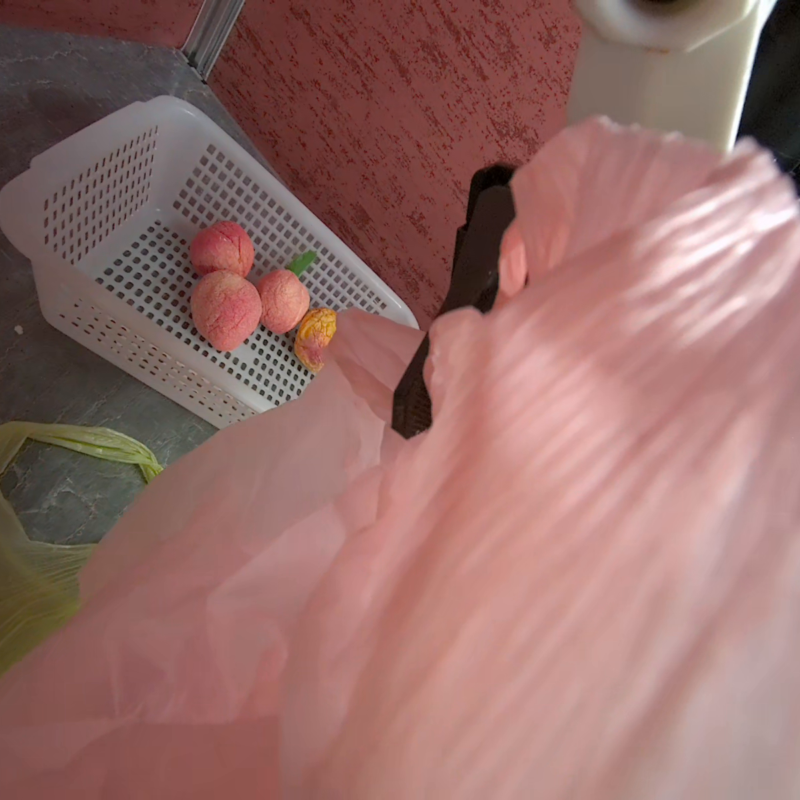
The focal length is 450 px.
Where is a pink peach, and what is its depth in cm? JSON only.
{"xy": [226, 298], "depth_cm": 42.2}
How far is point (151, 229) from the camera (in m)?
0.47
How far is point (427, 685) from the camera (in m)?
0.06
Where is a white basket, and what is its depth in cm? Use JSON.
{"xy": [106, 209], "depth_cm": 39.2}
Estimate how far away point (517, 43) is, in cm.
58.9
